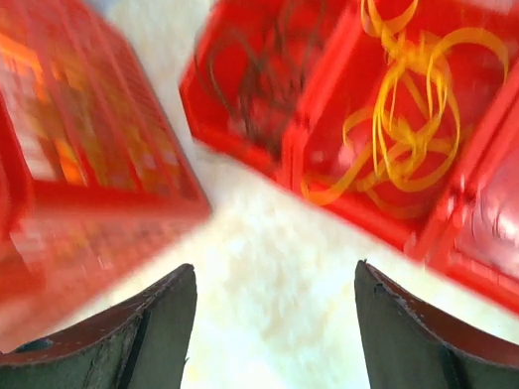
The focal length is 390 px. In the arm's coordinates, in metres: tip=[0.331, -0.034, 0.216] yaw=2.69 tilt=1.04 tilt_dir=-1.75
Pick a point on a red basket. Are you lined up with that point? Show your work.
Red basket: pixel (83, 187)
Going straight down, the gripper lands at: (376, 264)
Error right in the image ≈ -0.140 m
Error up in the image ≈ 0.046 m
Image right, in the arm's axes = (cos(yaw), sin(yaw)) = (cos(2.69), sin(2.69)) = (-0.900, 0.436)
Image up, in the arm's axes = (-sin(yaw), cos(yaw)) = (-0.436, -0.900)
Move = error right · image right + error up · image up = -0.140 · (-0.900, 0.436) + 0.046 · (-0.436, -0.900) = (0.106, -0.102) m
New position = tip + move = (0.331, -0.034) + (0.106, -0.102) = (0.437, -0.136) m
Length of the move = √(0.106² + (-0.102)²) = 0.147 m
Lined up (within 0.02 m)? 0.147 ≥ 0.02, so no
